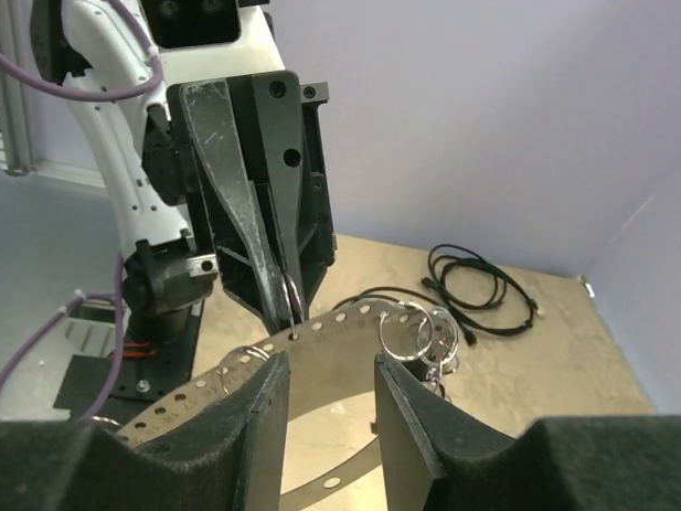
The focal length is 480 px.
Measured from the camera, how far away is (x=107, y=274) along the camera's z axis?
0.629 metres

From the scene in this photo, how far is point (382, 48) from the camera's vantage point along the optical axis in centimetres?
66.1

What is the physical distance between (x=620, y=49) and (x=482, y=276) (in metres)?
0.408

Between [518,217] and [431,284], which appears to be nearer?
[431,284]

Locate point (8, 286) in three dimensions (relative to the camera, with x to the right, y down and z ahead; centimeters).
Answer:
(-40.0, 3.7, 57.0)

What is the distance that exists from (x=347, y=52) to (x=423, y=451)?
66.9 centimetres

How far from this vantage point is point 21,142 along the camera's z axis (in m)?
0.694

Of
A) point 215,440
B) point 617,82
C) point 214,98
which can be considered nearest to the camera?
point 215,440

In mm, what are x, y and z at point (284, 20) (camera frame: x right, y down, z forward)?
(-74, -308, 628)

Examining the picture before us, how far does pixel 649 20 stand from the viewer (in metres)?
0.662

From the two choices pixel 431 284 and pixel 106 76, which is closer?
pixel 106 76

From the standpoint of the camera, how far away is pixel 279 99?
21.8 centimetres

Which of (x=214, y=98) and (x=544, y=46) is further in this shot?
(x=544, y=46)

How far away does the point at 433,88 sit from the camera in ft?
2.313

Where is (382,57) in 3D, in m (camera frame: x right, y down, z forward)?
(0.059, -0.275, 0.670)

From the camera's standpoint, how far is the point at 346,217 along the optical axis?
0.847 meters

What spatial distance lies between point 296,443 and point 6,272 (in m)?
0.414

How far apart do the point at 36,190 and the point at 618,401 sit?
3.096 feet

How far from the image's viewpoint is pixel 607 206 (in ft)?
2.884

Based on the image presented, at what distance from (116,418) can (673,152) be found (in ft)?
3.045

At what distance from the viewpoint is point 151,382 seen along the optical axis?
0.531 meters

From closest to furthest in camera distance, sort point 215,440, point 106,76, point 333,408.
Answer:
point 215,440, point 106,76, point 333,408

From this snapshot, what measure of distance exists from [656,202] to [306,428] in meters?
0.739
